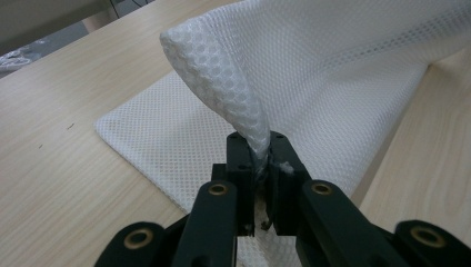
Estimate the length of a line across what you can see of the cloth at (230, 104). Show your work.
True size ≈ 32.8 cm
Endpoints: (104, 117), (416, 85)
Size in the image = sqrt((416 - 104)^2 + (117 - 85)^2) = 314 px
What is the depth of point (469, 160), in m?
0.188
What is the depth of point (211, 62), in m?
0.092
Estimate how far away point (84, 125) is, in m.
0.262
